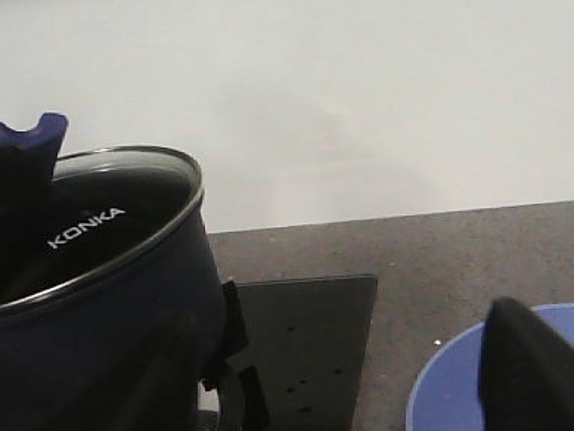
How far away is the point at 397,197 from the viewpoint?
61.5 cm

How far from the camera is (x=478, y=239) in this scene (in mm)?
561

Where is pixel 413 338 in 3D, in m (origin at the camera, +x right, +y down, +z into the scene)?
(0.083, 0.080, 0.475)

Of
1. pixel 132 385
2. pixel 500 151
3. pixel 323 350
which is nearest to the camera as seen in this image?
pixel 132 385

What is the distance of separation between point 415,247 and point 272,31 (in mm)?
206

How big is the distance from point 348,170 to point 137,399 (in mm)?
532

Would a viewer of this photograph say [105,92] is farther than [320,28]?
Yes

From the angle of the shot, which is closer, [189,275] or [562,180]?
[189,275]

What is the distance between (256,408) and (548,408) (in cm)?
36.8

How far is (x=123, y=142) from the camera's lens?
64.3 cm

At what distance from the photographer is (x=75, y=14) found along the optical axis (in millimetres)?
594

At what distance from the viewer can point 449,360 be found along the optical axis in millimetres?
342

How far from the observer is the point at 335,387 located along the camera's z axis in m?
0.441

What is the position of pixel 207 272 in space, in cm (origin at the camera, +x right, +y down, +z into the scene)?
(-4.2, 3.0, 39.0)

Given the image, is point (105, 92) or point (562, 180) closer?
point (562, 180)

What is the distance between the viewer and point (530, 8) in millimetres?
516

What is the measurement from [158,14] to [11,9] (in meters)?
0.126

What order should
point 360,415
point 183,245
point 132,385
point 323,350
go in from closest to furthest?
point 132,385 → point 183,245 → point 360,415 → point 323,350

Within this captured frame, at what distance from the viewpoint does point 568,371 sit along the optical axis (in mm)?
88

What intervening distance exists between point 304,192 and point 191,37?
16.2cm

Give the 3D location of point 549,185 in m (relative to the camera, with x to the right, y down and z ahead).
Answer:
(0.216, -0.024, 0.581)

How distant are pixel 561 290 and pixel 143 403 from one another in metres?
0.445

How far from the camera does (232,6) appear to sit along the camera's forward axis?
22.15 inches
